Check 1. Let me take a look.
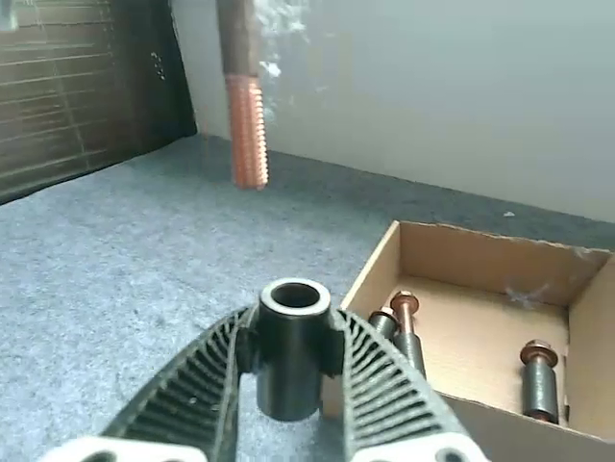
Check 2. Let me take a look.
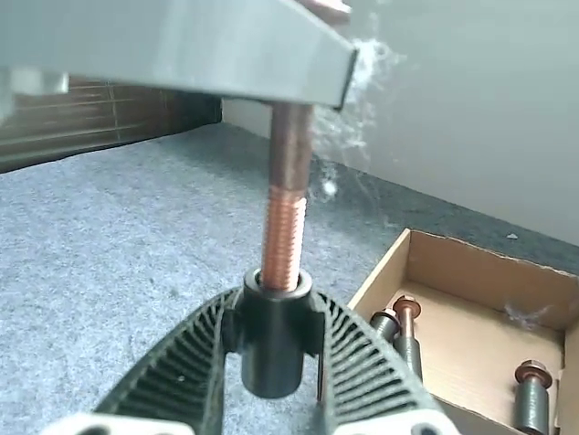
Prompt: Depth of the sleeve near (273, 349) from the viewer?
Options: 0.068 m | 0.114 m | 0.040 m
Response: 0.114 m

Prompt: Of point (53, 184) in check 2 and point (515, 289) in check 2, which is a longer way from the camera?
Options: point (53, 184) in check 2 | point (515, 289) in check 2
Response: point (53, 184) in check 2

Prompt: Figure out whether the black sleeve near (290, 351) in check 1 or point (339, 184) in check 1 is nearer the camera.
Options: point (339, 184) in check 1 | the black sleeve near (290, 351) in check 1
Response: the black sleeve near (290, 351) in check 1

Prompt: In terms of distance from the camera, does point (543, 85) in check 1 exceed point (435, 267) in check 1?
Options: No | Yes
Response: Yes

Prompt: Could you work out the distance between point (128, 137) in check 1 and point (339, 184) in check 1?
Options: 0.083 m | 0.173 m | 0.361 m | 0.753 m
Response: 0.361 m

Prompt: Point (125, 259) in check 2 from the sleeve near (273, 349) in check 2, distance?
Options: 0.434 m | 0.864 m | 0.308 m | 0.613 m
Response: 0.308 m

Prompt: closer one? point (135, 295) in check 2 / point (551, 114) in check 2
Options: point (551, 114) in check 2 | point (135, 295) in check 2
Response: point (135, 295) in check 2

